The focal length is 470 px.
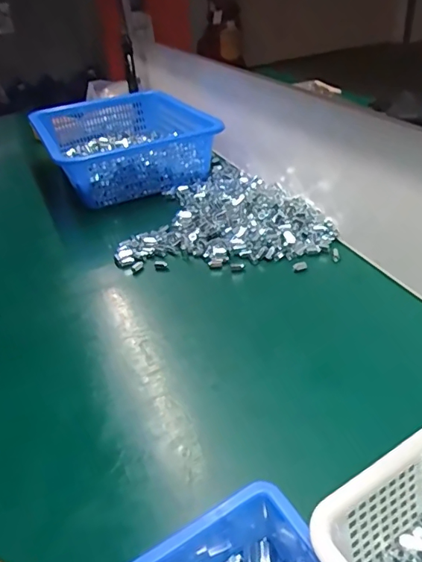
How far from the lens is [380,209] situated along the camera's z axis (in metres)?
0.732

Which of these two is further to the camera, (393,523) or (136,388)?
(136,388)

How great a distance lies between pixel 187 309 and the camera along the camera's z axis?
0.691 metres

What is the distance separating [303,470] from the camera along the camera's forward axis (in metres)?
0.491

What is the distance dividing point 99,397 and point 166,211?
50.9 cm

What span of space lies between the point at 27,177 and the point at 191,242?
0.697 m

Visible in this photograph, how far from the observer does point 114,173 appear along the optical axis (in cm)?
91.9

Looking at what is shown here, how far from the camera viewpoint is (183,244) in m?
0.796

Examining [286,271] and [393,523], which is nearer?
[393,523]

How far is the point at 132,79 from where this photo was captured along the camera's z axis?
4.845 feet

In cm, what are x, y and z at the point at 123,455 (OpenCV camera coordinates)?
(-9.0, 17.8, 48.8)

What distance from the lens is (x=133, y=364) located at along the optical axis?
59.3cm

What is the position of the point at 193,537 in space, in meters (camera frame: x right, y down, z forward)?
(-0.013, 0.191, 0.359)

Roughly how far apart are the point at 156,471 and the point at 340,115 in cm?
65.3

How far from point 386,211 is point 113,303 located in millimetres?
438

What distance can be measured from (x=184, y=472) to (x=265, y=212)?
493 millimetres

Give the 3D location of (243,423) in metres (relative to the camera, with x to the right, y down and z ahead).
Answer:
(0.035, 0.154, 0.517)

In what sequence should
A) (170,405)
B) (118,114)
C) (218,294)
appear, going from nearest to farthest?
(170,405) < (218,294) < (118,114)

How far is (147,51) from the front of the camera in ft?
4.839

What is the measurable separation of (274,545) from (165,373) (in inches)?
9.17

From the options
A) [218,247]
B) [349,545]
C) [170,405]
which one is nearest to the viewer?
[349,545]

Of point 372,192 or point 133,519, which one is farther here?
point 372,192

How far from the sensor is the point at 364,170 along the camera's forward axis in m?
0.753
